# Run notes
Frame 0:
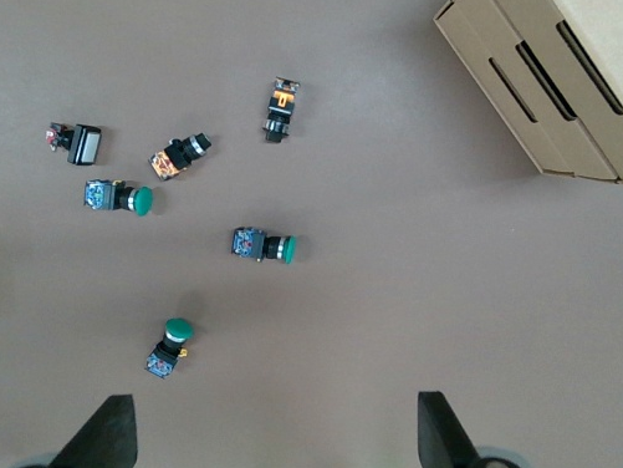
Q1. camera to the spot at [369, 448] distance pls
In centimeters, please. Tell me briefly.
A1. The spot at [369, 448] sits about 70.2 centimeters away.

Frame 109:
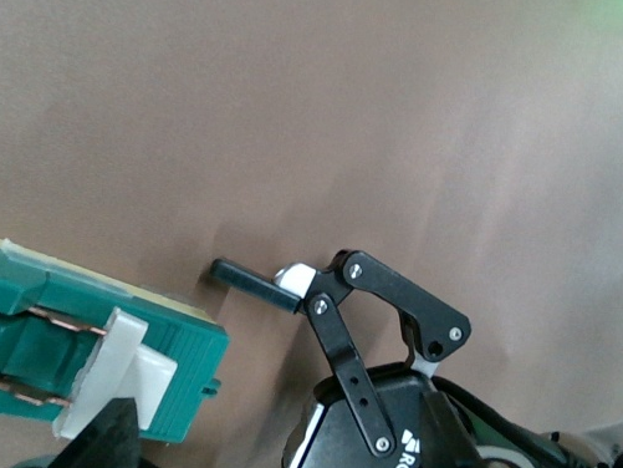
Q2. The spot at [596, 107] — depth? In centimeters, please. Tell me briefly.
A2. 32.9 centimeters.

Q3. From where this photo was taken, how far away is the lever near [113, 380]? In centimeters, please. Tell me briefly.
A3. The lever near [113, 380] sits about 14.7 centimeters away.

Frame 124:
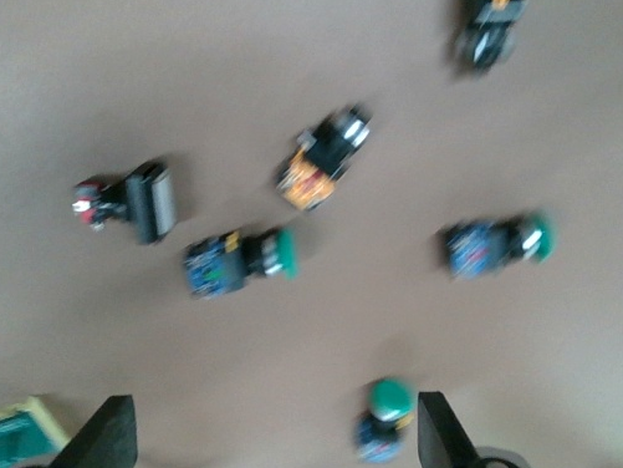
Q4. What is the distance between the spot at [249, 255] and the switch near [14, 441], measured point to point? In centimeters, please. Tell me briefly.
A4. The distance is about 24.5 centimeters.

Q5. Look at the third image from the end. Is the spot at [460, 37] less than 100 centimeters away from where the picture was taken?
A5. Yes.

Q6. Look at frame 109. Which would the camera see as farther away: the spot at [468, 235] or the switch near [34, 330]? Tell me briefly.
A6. The spot at [468, 235] is deeper.

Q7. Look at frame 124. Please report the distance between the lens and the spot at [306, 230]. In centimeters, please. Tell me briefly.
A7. The spot at [306, 230] sits about 37.4 centimeters away.

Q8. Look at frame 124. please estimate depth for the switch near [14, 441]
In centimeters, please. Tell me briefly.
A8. I'd say 38.1 centimeters.

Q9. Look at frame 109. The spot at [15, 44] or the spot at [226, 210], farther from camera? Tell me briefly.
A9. It would be the spot at [226, 210].

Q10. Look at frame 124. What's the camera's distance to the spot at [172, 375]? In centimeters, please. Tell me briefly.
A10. Maybe 41.6 centimeters.

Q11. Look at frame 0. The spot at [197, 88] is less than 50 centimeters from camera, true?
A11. No.

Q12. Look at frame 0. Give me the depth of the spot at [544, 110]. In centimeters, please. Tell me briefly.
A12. Looks like 49.1 centimeters.

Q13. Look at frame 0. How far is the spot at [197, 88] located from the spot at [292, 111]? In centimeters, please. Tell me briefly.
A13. Best guess: 13.2 centimeters.

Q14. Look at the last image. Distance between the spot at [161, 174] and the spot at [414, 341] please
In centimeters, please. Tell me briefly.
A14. Somewhere around 26.3 centimeters.

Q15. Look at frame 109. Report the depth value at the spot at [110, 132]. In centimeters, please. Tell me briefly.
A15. Roughly 17.1 centimeters from the viewpoint.

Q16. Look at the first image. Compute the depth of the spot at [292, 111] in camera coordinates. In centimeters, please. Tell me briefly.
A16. Maybe 58.3 centimeters.

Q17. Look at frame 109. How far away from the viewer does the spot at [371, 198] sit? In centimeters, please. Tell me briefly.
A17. It's 24.0 centimeters away.

